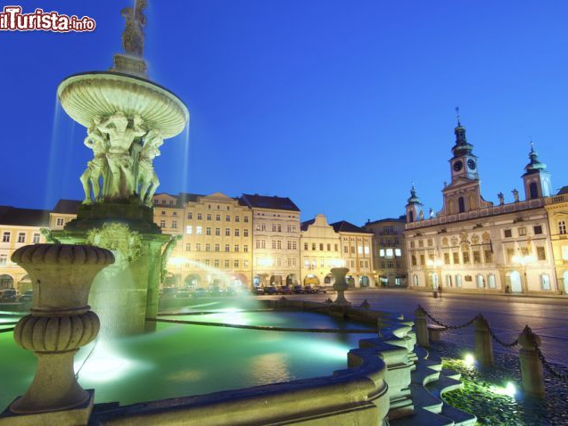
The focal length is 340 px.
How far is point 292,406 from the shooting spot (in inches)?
105

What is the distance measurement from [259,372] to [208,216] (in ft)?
151

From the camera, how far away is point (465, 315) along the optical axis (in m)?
19.9

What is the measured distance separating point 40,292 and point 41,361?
496 mm

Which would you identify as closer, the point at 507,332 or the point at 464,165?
the point at 507,332

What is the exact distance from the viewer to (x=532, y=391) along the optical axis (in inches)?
236

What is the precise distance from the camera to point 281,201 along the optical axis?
183 feet

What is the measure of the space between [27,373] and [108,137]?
5.89 meters

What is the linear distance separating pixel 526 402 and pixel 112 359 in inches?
264

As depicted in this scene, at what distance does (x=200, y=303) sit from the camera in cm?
1675

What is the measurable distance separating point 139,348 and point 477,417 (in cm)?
537

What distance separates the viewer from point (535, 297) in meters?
36.7

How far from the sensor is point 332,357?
16.9 feet

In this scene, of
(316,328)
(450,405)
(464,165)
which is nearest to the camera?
(450,405)

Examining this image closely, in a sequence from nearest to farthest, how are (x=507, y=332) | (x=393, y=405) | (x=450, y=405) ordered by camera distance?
(x=393, y=405), (x=450, y=405), (x=507, y=332)

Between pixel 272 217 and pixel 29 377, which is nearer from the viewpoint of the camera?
pixel 29 377

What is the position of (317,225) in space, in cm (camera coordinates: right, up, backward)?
(568, -204, -5718)

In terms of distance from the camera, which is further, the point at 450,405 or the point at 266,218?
the point at 266,218

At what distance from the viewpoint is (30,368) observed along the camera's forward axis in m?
4.58

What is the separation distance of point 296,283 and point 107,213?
4651 cm

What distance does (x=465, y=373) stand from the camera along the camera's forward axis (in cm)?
723

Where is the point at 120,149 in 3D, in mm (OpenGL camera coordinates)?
(-3976, 1550, -8273)

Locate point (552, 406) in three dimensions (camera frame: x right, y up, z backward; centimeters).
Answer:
(436, -315, -555)
